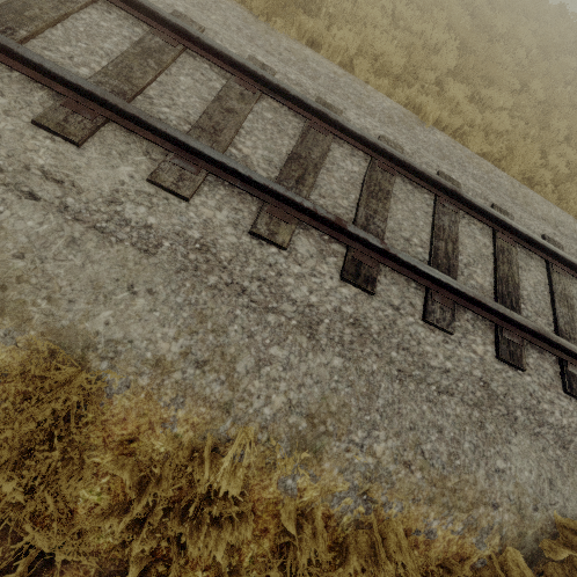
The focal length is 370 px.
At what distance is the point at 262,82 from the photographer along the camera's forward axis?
4318 mm

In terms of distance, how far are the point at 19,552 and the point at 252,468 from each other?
5.08 feet

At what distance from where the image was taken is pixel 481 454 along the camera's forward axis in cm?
357

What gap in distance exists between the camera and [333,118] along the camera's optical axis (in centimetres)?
437

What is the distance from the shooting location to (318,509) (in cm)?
315

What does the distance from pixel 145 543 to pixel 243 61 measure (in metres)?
4.59

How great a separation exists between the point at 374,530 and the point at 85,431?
229 centimetres

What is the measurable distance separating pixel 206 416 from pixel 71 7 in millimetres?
4284

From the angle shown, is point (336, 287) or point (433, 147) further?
point (433, 147)

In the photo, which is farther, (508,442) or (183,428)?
(508,442)

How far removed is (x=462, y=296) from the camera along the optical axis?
4003 mm

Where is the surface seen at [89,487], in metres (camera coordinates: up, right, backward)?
(-1.41, -1.41, -2.87)

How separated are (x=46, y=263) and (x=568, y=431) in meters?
5.32

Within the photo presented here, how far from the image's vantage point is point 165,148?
3480 millimetres

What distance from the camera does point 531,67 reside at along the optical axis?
31.6 feet

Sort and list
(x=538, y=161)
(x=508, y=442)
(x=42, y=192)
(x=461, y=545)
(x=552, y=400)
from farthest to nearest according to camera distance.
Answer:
(x=538, y=161)
(x=552, y=400)
(x=508, y=442)
(x=461, y=545)
(x=42, y=192)

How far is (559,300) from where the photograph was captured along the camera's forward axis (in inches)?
187

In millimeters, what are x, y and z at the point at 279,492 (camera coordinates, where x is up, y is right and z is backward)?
(-1640, -58, -3122)

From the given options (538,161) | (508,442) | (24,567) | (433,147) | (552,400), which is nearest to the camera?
(24,567)

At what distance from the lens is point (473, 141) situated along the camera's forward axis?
248 inches

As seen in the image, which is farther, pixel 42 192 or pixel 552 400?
pixel 552 400

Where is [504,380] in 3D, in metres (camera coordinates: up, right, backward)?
(-0.98, 2.33, -3.90)

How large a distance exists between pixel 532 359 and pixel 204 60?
17.0ft
